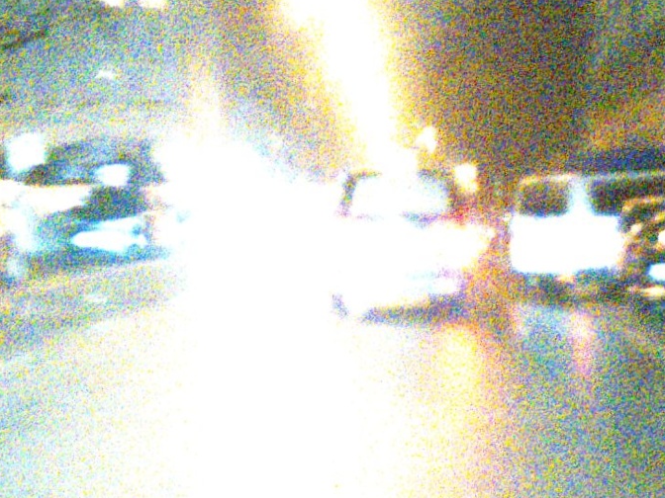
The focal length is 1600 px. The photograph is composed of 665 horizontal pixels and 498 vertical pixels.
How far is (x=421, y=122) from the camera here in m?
51.5

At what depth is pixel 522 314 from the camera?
2649cm

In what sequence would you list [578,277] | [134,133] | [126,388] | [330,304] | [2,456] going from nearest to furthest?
[2,456] < [126,388] < [330,304] < [578,277] < [134,133]

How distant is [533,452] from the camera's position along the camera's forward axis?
1024 centimetres

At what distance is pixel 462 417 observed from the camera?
11.7 meters

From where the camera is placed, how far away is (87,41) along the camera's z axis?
65.9 m

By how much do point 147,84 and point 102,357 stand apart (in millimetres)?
51751

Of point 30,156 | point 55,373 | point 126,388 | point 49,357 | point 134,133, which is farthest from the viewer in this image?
point 134,133

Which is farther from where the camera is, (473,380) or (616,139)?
(616,139)

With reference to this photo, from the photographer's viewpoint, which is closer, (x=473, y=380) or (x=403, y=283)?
(x=473, y=380)

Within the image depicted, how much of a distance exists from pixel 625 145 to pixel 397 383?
44.2 feet

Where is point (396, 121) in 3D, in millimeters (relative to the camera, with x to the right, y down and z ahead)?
(2036, -3917, 51606)

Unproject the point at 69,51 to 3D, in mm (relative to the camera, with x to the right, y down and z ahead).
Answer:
(-11114, -7949, 66726)

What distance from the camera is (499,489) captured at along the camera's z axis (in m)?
8.91

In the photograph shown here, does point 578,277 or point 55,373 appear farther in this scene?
point 578,277

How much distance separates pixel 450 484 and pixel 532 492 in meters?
0.48

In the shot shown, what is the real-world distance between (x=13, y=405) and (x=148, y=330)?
6602mm

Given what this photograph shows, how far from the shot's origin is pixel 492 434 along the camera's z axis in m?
11.0

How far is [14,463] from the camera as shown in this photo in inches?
366

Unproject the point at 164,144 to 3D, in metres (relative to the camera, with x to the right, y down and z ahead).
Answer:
(-7.12, -4.23, 67.36)

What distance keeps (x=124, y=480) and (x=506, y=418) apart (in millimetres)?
3779

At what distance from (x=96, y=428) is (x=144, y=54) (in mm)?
56490

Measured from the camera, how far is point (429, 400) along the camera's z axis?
1289 cm
